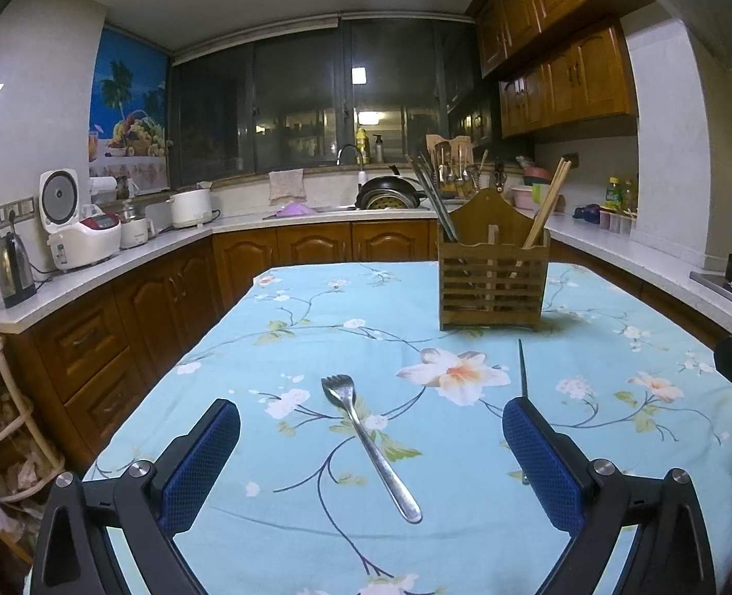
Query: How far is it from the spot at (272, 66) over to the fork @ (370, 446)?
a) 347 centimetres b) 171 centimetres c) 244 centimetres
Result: c) 244 centimetres
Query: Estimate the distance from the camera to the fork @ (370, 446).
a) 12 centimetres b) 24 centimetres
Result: b) 24 centimetres
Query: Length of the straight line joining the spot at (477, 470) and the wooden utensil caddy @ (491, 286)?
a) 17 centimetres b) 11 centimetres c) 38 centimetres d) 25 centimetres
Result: d) 25 centimetres
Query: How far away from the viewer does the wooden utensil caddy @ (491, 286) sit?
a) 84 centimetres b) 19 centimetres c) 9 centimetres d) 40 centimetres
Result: d) 40 centimetres
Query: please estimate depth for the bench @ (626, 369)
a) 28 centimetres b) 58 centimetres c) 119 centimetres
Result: a) 28 centimetres
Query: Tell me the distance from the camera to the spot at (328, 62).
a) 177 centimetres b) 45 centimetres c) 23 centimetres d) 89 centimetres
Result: a) 177 centimetres
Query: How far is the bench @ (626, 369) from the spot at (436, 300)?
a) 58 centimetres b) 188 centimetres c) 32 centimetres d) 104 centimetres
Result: c) 32 centimetres
